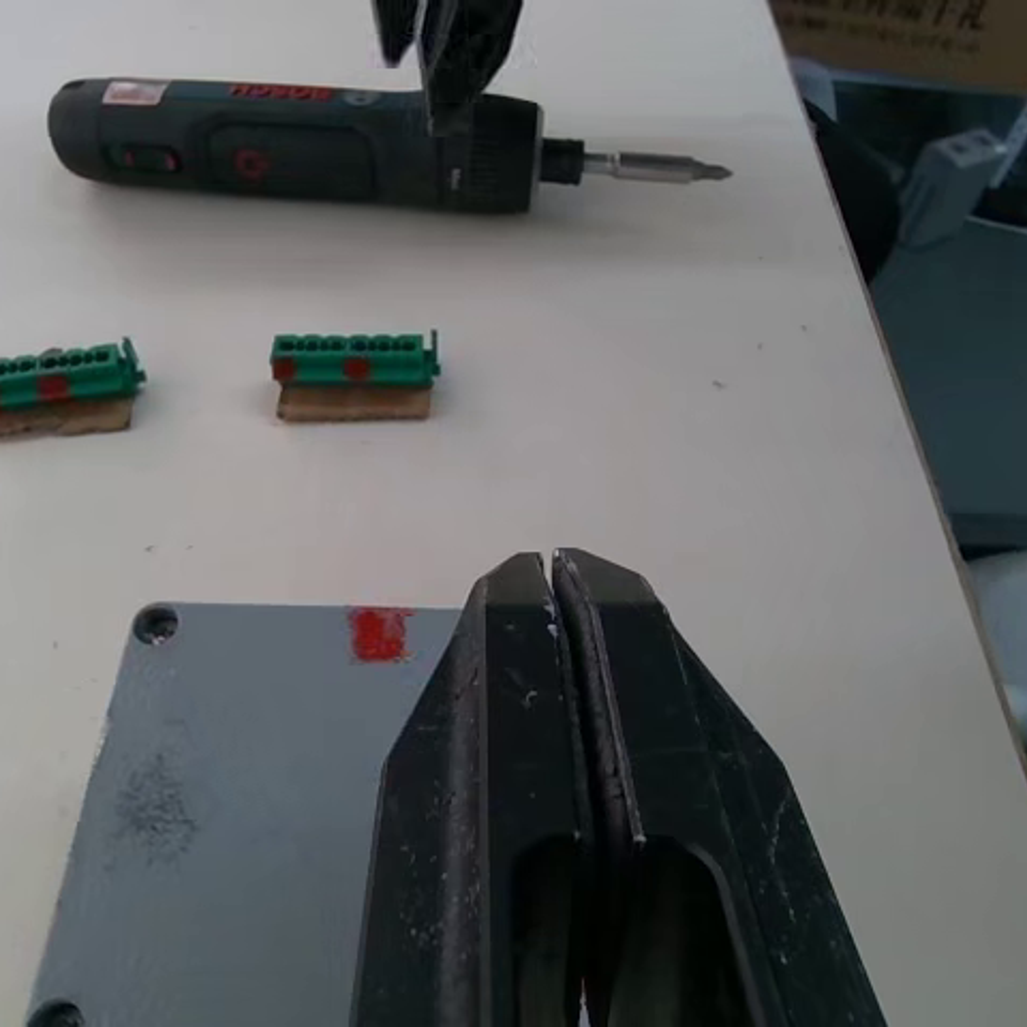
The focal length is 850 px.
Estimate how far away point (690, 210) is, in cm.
30.6
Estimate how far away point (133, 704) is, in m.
0.136
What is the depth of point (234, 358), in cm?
25.7
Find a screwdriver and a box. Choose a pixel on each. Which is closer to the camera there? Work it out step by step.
Screwdriver: at (219, 138), depth ≈ 28.2 cm
Box: at (970, 43), depth ≈ 119.4 cm
Depths: 28.2 < 119.4
Closer to the camera: screwdriver
